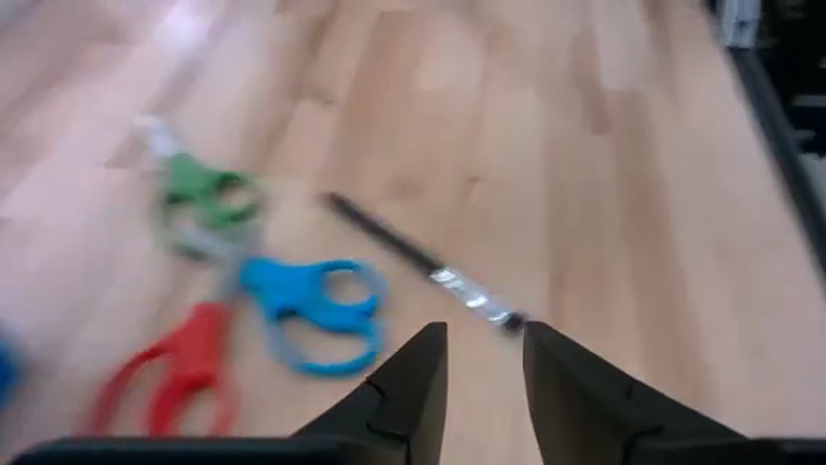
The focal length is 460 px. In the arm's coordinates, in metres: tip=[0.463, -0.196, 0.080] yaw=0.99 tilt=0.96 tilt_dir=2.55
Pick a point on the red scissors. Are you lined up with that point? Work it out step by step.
Red scissors: at (190, 346)
Where the gripper would land if lowered vertically: (468, 438)
Error right in the image: about -0.121 m
Error up in the image: about 0.035 m
Image right, in the arm's axes = (cos(yaw), sin(yaw)) = (cos(0.99), sin(0.99)) = (0.549, 0.836)
Image up, in the arm's axes = (-sin(yaw), cos(yaw)) = (-0.836, 0.549)
Move = error right * image right + error up * image up = -0.121 * (0.549, 0.836) + 0.035 * (-0.836, 0.549) = (-0.096, -0.082) m
Goal = tip + move = (0.463, -0.196) + (-0.096, -0.082) = (0.367, -0.278) m
Length of the move = sqrt((-0.096)^2 + (-0.082)^2) = 0.126 m
Lined up (within 0.02 m)? 0.126 >= 0.02, so no
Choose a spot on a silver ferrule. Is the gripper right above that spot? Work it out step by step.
Silver ferrule: at (469, 292)
Where the gripper would land if lowered vertically: (468, 438)
Error right in the image: about 0.002 m
Error up in the image: about 0.068 m
Image right, in the arm's axes = (cos(yaw), sin(yaw)) = (cos(0.99), sin(0.99)) = (0.549, 0.836)
Image up, in the arm's axes = (-sin(yaw), cos(yaw)) = (-0.836, 0.549)
Move = error right * image right + error up * image up = 0.002 * (0.549, 0.836) + 0.068 * (-0.836, 0.549) = (-0.056, 0.039) m
Goal = tip + move = (0.463, -0.196) + (-0.056, 0.039) = (0.407, -0.157) m
Length of the move = sqrt((-0.056)^2 + 0.039^2) = 0.068 m
Lined up (within 0.02 m)? 0.068 >= 0.02, so no
